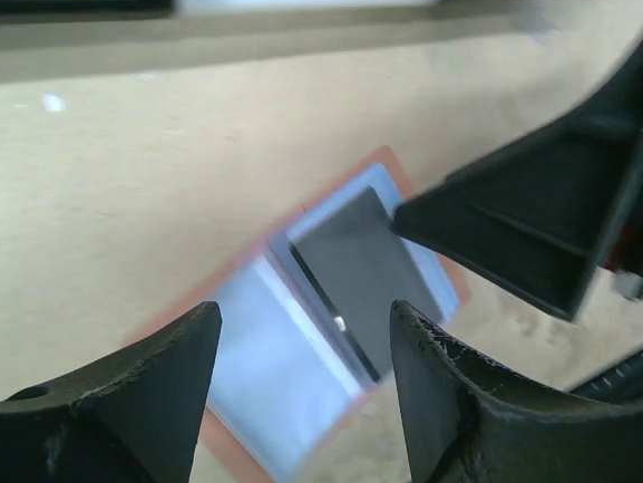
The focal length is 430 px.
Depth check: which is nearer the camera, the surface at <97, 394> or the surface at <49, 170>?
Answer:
The surface at <97, 394>
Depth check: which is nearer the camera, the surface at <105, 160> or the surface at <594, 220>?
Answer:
The surface at <594, 220>
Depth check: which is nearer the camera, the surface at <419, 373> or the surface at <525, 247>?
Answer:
The surface at <419, 373>
